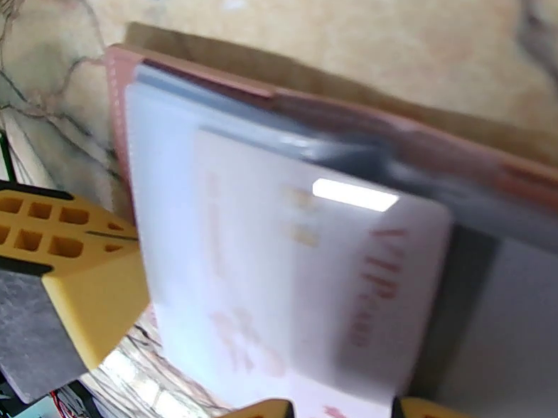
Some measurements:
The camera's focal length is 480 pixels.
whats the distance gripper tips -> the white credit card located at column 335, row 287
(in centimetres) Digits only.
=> 2.1
